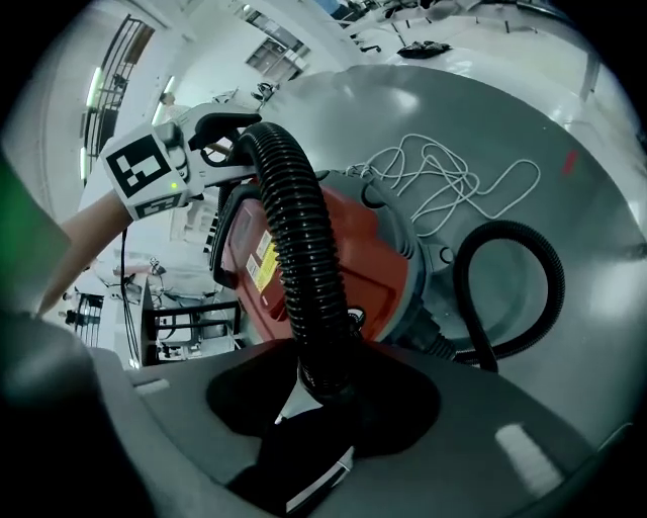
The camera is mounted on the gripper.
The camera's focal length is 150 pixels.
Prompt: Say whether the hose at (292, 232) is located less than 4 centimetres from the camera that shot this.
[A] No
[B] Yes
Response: A

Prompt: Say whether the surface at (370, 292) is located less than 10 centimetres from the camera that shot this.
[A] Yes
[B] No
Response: B

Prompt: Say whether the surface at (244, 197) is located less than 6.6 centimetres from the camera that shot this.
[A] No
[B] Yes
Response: A

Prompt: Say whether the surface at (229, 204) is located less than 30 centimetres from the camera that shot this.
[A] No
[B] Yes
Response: B

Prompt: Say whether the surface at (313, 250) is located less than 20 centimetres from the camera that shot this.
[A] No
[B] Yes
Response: B

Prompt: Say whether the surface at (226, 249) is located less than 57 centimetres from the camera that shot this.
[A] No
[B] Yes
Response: B

